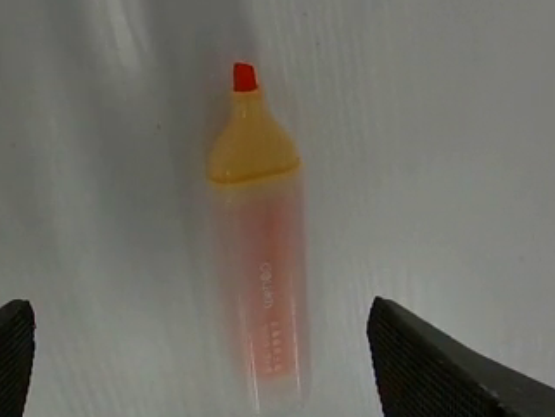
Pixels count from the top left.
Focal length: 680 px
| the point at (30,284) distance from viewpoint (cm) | 16.5 |
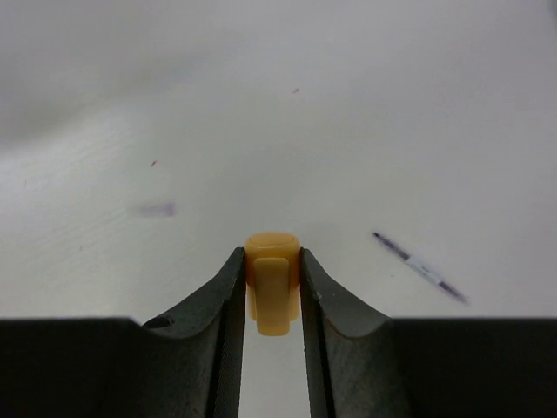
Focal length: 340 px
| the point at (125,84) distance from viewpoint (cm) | 25.4 |
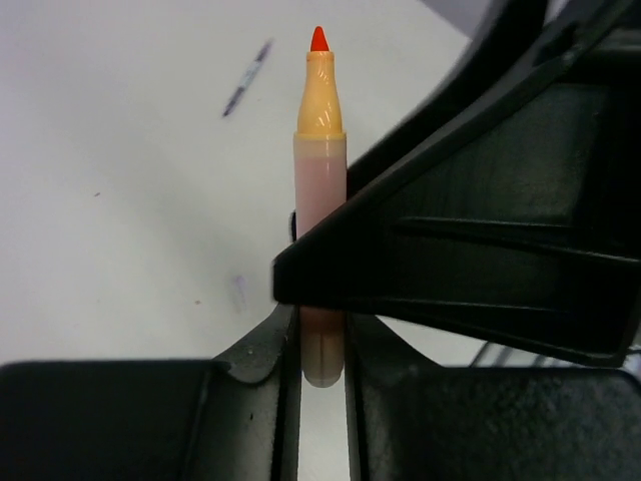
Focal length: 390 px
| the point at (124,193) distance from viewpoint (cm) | 35.6 |
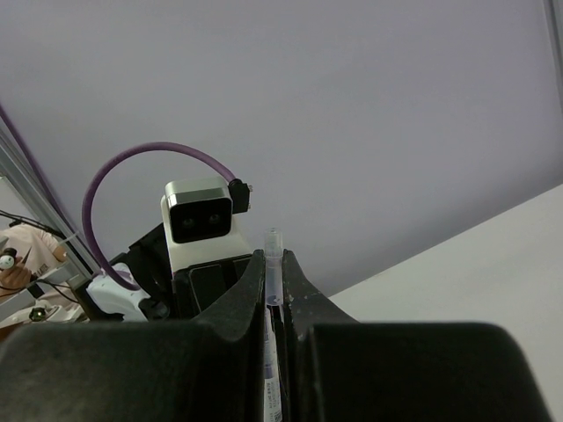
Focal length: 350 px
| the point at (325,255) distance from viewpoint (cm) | 75.0 |
